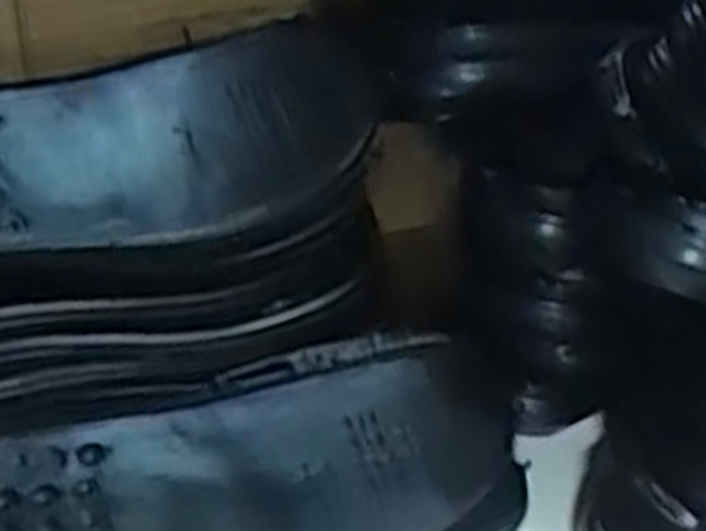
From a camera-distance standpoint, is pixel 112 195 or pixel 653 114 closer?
pixel 653 114

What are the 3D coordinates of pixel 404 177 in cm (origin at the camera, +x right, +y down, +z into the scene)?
(3.0, -5.2, 69.1)

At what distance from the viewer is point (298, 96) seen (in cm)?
58.3

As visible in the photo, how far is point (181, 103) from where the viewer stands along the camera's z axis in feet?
1.865

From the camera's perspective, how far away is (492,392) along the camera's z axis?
55.8cm

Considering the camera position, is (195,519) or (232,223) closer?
(195,519)

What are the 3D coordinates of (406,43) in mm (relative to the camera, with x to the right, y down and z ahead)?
(26, -110, 576)

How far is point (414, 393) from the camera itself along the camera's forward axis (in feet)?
1.816

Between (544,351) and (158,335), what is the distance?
183 millimetres

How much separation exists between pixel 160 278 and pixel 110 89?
0.100 meters

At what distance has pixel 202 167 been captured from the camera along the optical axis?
0.552 m

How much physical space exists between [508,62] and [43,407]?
27.0 cm

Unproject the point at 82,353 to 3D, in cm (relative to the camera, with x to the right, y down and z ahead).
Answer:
(-12.2, 3.9, 54.1)

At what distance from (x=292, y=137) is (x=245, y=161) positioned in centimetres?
2.6

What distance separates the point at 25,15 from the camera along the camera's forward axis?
60.1 cm

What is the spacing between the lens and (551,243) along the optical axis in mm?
524

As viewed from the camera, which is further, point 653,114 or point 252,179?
point 252,179

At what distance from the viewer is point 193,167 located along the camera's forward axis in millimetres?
549

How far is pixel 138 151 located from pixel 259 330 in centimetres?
10.2

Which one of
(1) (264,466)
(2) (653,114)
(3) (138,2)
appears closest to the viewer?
(2) (653,114)

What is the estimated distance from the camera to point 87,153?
1.808 ft

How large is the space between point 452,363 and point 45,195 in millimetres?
203

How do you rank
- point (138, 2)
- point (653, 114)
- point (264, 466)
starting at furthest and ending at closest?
point (138, 2), point (264, 466), point (653, 114)
